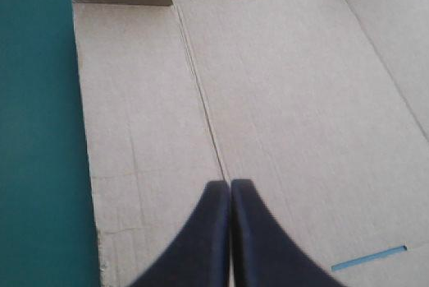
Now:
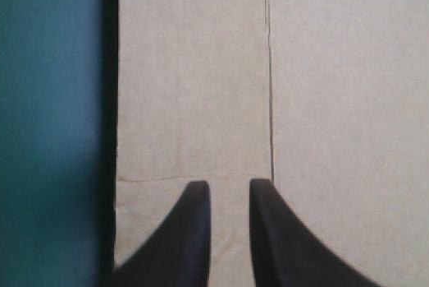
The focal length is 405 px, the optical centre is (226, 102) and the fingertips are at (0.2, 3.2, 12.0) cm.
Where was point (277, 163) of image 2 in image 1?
[223, 156]
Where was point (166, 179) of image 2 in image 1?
[127, 175]
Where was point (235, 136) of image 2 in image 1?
[178, 144]
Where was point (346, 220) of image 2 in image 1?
[299, 187]
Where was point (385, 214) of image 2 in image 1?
[342, 176]
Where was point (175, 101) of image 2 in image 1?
[126, 129]
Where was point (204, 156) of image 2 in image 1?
[155, 158]
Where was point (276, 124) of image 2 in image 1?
[215, 132]
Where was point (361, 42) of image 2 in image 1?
[274, 63]
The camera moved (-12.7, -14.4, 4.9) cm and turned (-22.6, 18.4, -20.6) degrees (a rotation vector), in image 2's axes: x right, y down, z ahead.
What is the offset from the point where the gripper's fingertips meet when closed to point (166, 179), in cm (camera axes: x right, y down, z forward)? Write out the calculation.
In image 1: (127, 175)
Lens distortion: small
Without the rotation = (127, 175) rotated by (22.6, -18.4, 20.6) degrees = (-25, -60)
Parallax in y = -60 − 179 = -239 px
Pixels from centre = -60 − 102 = -162 px
Depth = (focal length × move down − pixels from centre × move ahead) / parallax = (405 × (-14.4) − (-162) × 4.9) / (-239) = (-5832 − (-793.8)) / (-239) = -5038.2 / (-239) = 21.1 cm
Right of the camera = (x − centre x) × depth / focal length = (166 − 226) × 21.1 / 405 = -3.1 cm
Down from the camera = (y − centre y) × depth / focal length = (179 − 102) × 21.1 / 405 = 4.0 cm
From the fingertips = (right, down, depth) − fingertips = (-3.1, 4.0, 21.1) − (0.2, 3.2, 12.0) = (-3.3, 0.8, 9.1) cm
Between the fingers? no
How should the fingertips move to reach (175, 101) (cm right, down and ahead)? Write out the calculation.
In image 1: (126, 129)
Lens distortion: small
Without the rotation = (126, 129) rotated by (22.6, -18.4, 20.6) degrees = (-15, -117)
Parallax in y = -117 − 101 = -218 px
Pixels from centre = -117 − 102 = -219 px
Depth = (focal length × move down − pixels from centre × move ahead) / parallax = (405 × (-14.4) − (-219) × 4.9) / (-218) = (-5832 − (-1073.1)) / (-218) = -4758.9 / (-218) = 21.8 cm
Right of the camera = (x − centre x) × depth / focal length = (175 − 226) × 21.8 / 405 = -2.7 cm
Down from the camera = (y − centre y) × depth / focal length = (101 − 102) × 21.8 / 405 = -0.1 cm
From the fingertips = (right, down, depth) − fingertips = (-2.7, -0.1, 21.8) − (0.2, 3.2, 12.0) = (-2.9, -3.3, 9.8) cm
Between the fingers? no
